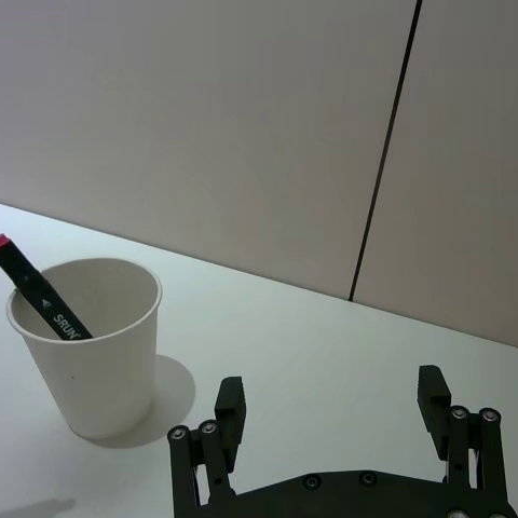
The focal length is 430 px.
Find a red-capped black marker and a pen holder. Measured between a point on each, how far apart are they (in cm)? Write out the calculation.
Red-capped black marker: pixel (36, 289), depth ≈ 25.8 cm
Pen holder: pixel (87, 345), depth ≈ 24.2 cm
Offset in the image plane ≈ 5.1 cm
Depth offset = 25.8 - 24.2 = 1.6 cm
Distance = sqrt(offset in the image plane^2 + depth offset^2) = sqrt(5.1^2 + 1.6^2) = 5.3 cm
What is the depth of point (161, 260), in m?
0.505
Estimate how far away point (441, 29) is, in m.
0.334
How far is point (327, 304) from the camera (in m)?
0.483
